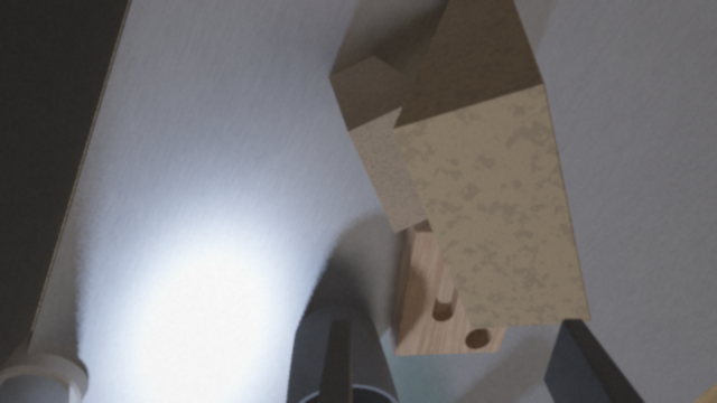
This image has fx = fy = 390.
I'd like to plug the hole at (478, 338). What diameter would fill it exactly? approximately 3.3 cm
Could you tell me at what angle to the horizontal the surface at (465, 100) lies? approximately 90°
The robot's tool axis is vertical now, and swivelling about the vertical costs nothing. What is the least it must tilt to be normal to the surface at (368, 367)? approximately 87°
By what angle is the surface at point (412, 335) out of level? approximately 0°
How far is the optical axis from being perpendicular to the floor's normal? approximately 63°
